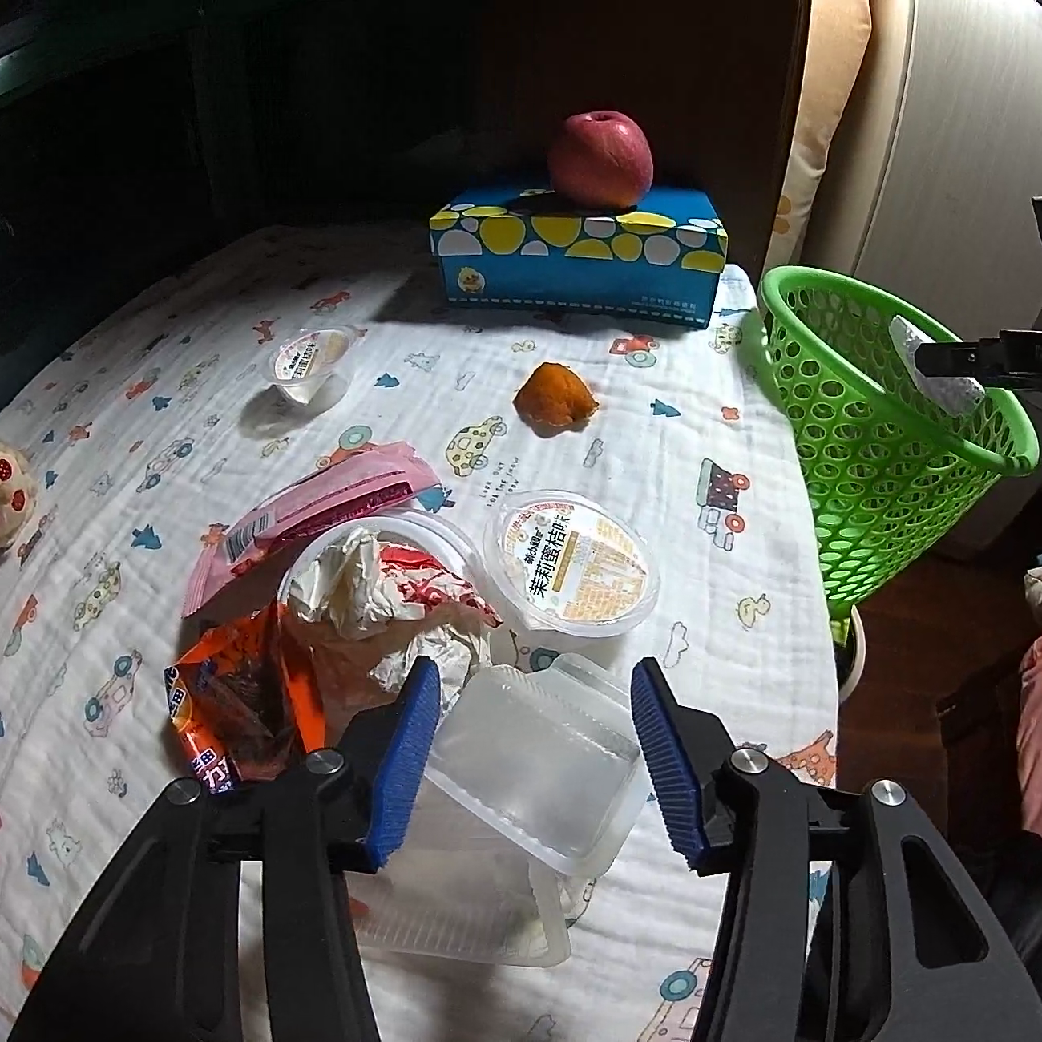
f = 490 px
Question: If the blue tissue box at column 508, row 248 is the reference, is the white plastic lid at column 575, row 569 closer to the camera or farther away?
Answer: closer

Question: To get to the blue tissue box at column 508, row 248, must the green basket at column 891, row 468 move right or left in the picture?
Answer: left

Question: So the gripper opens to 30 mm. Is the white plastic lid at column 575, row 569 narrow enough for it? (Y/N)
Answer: N.

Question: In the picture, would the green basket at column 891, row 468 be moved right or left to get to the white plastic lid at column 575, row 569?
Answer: left

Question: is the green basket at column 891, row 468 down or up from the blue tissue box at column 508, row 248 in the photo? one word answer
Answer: down

